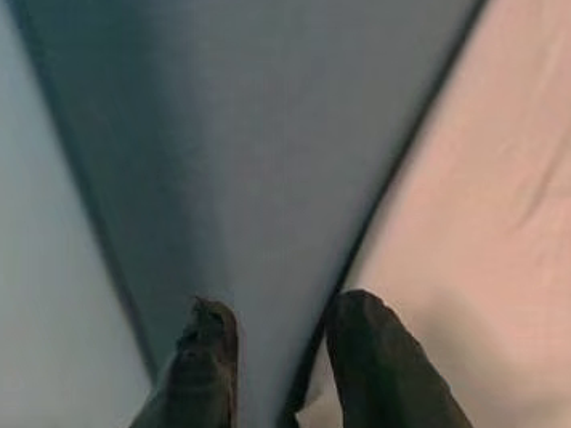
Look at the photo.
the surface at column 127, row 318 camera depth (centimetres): 42.5
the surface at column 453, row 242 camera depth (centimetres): 56.1
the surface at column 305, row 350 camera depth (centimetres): 52.2
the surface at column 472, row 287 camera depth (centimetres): 53.0
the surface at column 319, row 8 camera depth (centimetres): 38.2
